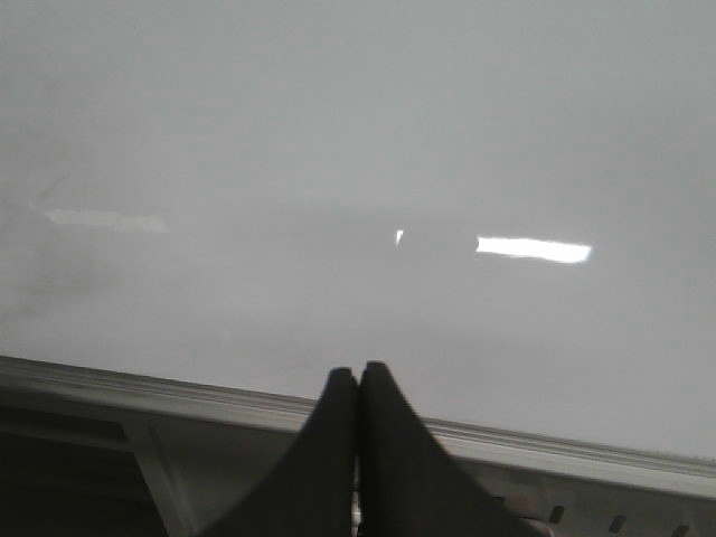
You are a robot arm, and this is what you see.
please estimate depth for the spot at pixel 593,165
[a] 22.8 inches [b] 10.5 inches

b

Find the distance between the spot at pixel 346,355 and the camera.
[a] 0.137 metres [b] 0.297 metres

b

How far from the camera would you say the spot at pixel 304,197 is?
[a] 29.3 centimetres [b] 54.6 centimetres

a

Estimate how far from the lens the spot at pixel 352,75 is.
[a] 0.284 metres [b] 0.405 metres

a

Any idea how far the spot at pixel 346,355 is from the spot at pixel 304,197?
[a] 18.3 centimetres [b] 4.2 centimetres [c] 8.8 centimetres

c

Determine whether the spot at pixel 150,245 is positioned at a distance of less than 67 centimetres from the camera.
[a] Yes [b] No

a

